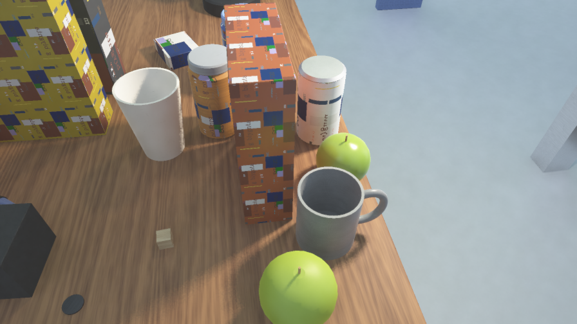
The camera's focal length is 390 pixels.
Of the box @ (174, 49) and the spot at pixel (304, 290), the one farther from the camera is the box @ (174, 49).
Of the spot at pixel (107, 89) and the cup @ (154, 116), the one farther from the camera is the spot at pixel (107, 89).
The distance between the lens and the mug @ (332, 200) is 49.1 cm.
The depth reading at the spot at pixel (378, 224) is 49.8 cm.
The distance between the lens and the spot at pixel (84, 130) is 60.1 cm.
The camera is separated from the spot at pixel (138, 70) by 53.7 cm.
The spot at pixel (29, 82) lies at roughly 53.1 cm from the camera.
